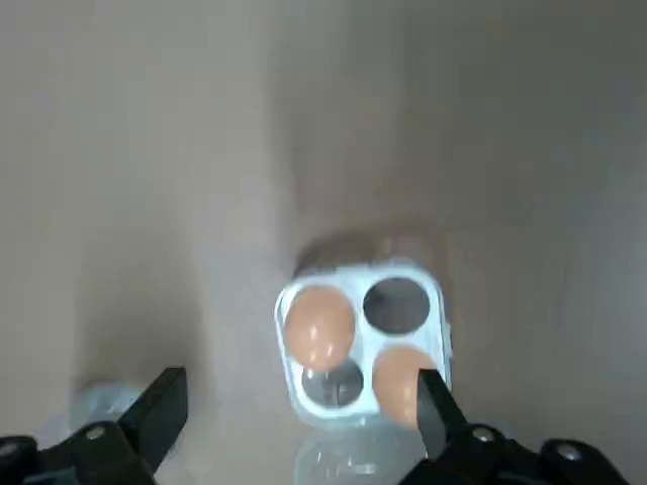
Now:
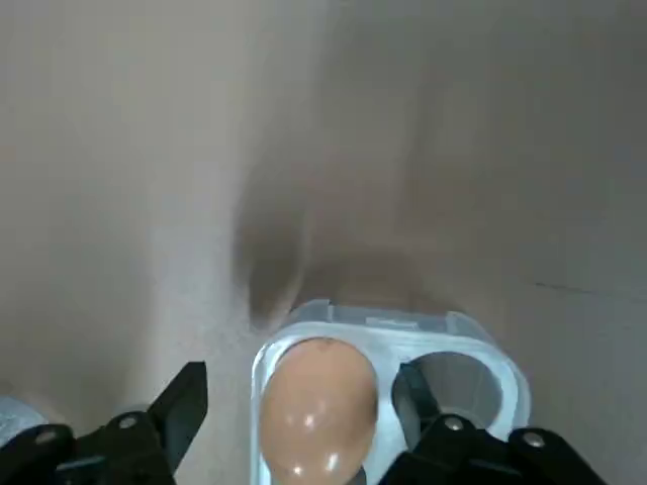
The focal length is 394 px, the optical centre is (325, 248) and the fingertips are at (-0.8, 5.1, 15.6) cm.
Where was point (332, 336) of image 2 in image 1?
[320, 282]
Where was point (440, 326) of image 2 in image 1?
[384, 262]
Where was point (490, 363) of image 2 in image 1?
[418, 279]
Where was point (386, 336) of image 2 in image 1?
[352, 276]
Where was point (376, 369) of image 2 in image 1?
[350, 297]
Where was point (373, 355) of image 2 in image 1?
[346, 289]
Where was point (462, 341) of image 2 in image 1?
[399, 268]
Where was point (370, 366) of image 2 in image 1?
[346, 296]
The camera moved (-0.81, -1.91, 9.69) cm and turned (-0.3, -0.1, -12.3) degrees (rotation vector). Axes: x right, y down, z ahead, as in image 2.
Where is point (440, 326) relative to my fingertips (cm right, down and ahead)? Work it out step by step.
Match in image 1: (384, 262)
Lens distortion: small
Without the rotation = (384, 262) rotated by (0.3, 0.1, 12.3) degrees = (381, 272)
Disparity in x = 381 - 440 = -59 px
Pixels from centre = 381 - 325 = 56 px
Depth = (focal length * move right - pixels from centre * move ahead) / disparity = (394 * (-0.81) - 56 * 9.69) / (-59) = (-319.14 - 542.64) / (-59) = -861.78 / (-59) = 14.6 cm
Right of the camera = (x - centre x) * depth / focal length = (440 - 325) * 14.6 / 394 = 4.3 cm
Down from the camera = (y - centre y) * depth / focal length = (326 - 248) * 14.6 / 394 = 2.9 cm
From the fingertips = (right, down, depth) - fingertips = (4.3, 2.9, 14.6) - (-0.8, 5.1, 15.6) = (5.1, -2.2, -1.0) cm
Between the fingers? no
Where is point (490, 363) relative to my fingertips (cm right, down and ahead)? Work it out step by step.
Match in image 1: (418, 279)
Lens distortion: small
Without the rotation = (418, 279) rotated by (0.3, 0.1, 12.3) degrees = (410, 296)
Disparity in x = 410 - 490 = -80 px
Pixels from centre = 410 - 325 = 85 px
Depth = (focal length * move right - pixels from centre * move ahead) / disparity = (394 * (-0.81) - 85 * 9.69) / (-80) = (-319.14 - 823.65) / (-80) = -1142.79 / (-80) = 14.3 cm
Right of the camera = (x - centre x) * depth / focal length = (490 - 325) * 14.3 / 394 = 6.0 cm
Down from the camera = (y - centre y) * depth / focal length = (363 - 248) * 14.3 / 394 = 4.2 cm
From the fingertips = (right, down, depth) - fingertips = (6.0, 4.2, 14.3) - (-0.8, 5.1, 15.6) = (6.8, -0.9, -1.3) cm
Between the fingers? no
